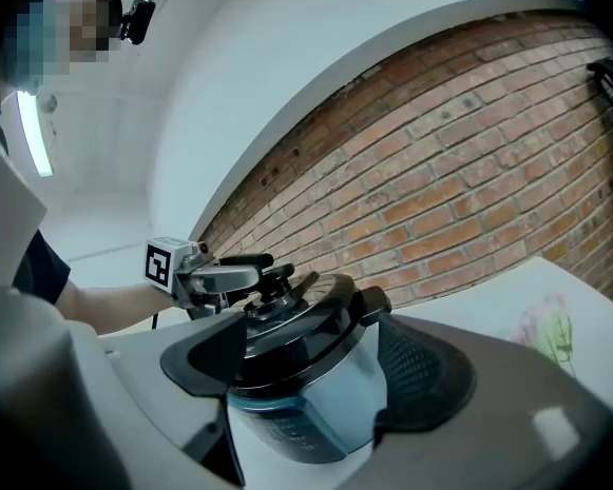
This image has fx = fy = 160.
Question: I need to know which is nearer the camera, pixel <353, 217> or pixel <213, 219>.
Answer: Pixel <353, 217>.

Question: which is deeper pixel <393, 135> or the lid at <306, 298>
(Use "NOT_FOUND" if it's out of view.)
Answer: Pixel <393, 135>.

